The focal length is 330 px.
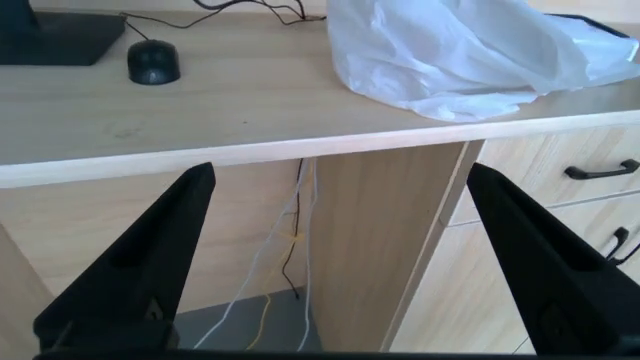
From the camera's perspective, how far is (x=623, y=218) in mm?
592

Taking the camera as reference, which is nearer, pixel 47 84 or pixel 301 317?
pixel 47 84

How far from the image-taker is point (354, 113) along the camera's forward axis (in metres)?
0.314

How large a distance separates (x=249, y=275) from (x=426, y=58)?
0.914 metres

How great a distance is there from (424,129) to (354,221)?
382 mm

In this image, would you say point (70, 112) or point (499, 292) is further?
point (499, 292)

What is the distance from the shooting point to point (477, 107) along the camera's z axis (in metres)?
0.324

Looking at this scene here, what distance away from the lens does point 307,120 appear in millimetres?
296

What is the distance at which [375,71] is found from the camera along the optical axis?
0.328m

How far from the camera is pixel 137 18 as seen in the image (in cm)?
52.5

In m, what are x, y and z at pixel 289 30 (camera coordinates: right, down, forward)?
(-0.048, -0.263, 0.542)

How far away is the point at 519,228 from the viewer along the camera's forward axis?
0.319 feet

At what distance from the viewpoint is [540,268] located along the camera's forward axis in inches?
3.43

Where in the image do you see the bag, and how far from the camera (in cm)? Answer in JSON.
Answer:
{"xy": [460, 50], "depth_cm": 29.4}

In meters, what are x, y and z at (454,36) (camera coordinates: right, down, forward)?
(0.123, -0.135, 0.288)

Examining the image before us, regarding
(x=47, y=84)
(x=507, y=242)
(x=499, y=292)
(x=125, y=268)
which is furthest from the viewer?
(x=499, y=292)

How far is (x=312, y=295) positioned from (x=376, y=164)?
0.657m

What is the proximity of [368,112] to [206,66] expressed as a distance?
21.1 centimetres
